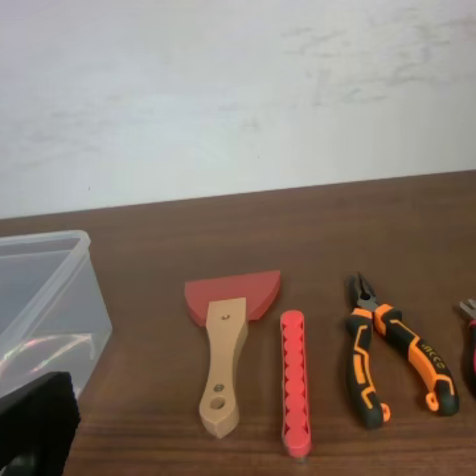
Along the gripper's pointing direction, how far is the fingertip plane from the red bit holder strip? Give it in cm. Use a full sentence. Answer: The forward offset of the red bit holder strip from the gripper's fingertips along the tool axis is 11.4 centimetres.
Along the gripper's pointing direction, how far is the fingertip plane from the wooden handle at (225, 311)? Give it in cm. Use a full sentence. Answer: The forward offset of the wooden handle from the gripper's fingertips along the tool axis is 24.1 centimetres.
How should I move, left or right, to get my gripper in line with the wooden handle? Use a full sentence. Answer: From the hand's current position, the wooden handle is to the left.
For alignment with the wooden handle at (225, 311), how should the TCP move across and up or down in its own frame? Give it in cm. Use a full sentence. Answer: To center the wooden handle at (225, 311) on the tool axis, the gripper moves 4.6 centimetres to the left and 14.3 centimetres down.
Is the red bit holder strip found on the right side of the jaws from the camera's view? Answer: Yes.
